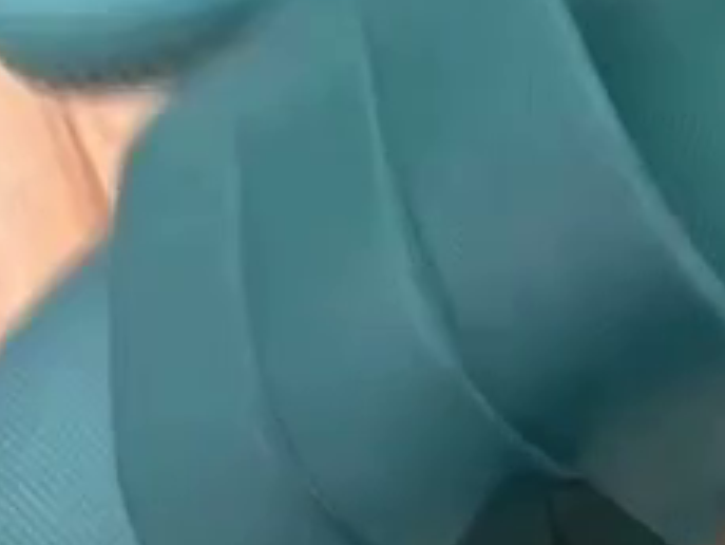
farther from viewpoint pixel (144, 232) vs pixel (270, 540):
pixel (144, 232)
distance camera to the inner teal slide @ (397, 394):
12.8 centimetres
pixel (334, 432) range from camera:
13.2 centimetres
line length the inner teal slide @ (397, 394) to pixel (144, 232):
5.5 centimetres
